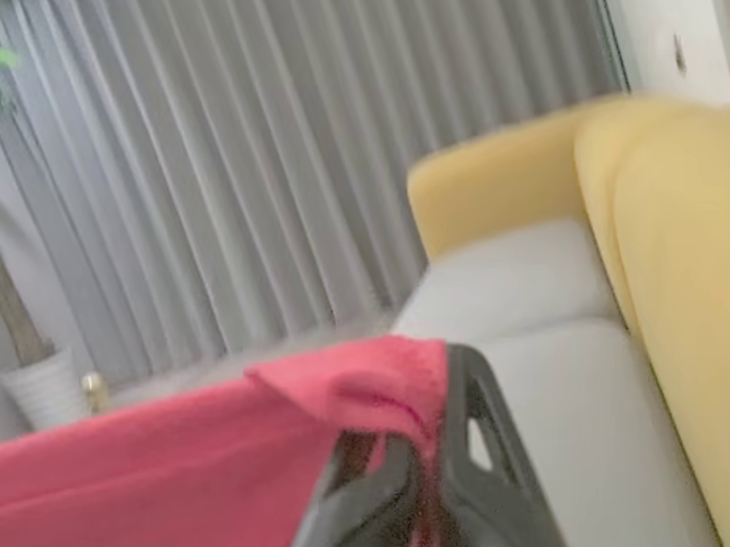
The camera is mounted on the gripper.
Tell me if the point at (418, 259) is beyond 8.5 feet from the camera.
Yes
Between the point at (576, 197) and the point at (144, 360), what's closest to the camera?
point at (576, 197)
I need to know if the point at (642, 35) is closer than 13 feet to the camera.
Yes
